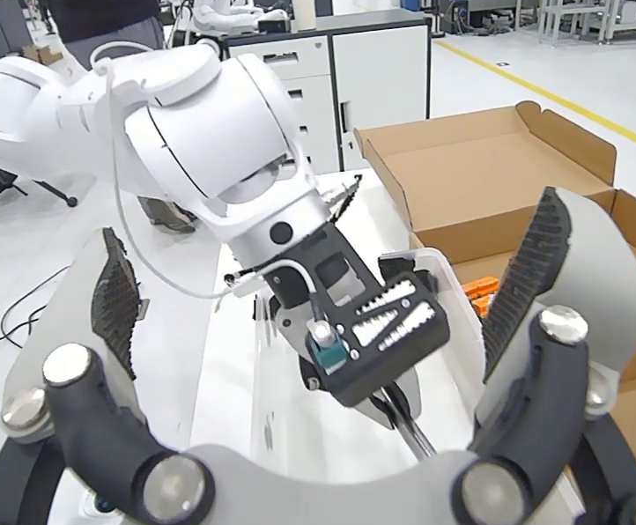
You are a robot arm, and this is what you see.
Q: The surface at (55, 253) is how far from the camera (centimetres)? Just the number.
A: 202
Q: From this vantage point, how far off is the surface at (492, 133) (centimetres)? Just the number.
A: 71
Q: Estimate how far from the lens the surface at (490, 51) is. Give it in centimetres. Just the number.
A: 413
Q: Which one is more distant from the lens: the surface at (374, 449) or the surface at (491, 61)?
A: surface at (491, 61)
